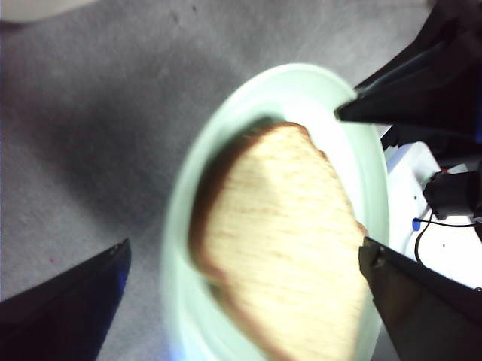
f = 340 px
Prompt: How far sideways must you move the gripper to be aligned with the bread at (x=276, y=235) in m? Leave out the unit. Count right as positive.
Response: +0.015

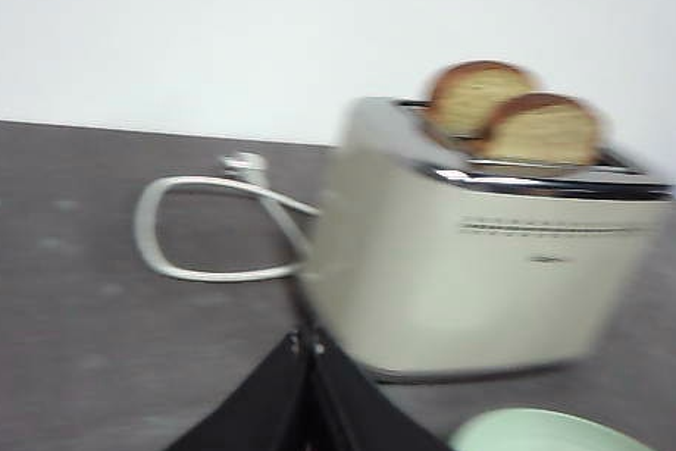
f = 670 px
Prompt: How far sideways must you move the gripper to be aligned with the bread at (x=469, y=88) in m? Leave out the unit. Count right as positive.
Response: +0.124

